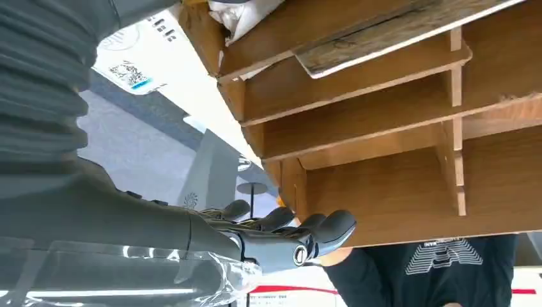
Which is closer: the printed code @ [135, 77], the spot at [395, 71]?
The spot at [395, 71].

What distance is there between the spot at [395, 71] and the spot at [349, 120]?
3.8 centimeters.

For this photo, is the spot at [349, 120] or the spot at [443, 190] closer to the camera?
The spot at [349, 120].

